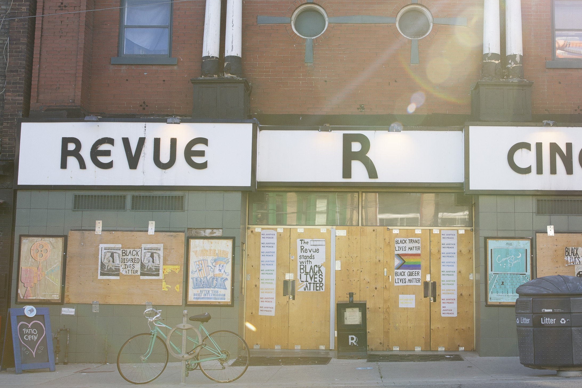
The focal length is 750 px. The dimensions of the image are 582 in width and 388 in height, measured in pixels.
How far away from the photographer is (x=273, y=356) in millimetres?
15165

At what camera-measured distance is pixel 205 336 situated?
12117 mm

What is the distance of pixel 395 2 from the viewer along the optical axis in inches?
642

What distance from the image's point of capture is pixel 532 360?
11.5 metres

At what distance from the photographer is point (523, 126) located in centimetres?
1495

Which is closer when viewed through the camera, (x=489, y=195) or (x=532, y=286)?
(x=532, y=286)

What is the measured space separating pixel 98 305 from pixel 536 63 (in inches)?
412

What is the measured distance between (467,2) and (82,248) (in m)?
9.68

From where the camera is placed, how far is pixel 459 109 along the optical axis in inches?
627

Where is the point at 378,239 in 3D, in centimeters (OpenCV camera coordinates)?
(184, 95, 1556)

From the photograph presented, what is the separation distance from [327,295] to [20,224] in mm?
6370

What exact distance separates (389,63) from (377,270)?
14.8ft

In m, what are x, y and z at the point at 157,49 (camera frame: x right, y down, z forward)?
(-2.91, -3.17, 16.75)

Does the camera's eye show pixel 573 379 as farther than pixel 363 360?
No

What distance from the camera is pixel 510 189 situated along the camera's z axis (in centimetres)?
1485

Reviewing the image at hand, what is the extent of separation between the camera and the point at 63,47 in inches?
639

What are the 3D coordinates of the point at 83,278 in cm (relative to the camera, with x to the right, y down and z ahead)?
(-414, 169, 1550)

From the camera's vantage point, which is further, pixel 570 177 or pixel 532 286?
pixel 570 177

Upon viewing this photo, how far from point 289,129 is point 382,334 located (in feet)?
15.3

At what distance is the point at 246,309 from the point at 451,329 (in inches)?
168

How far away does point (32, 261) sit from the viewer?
616 inches
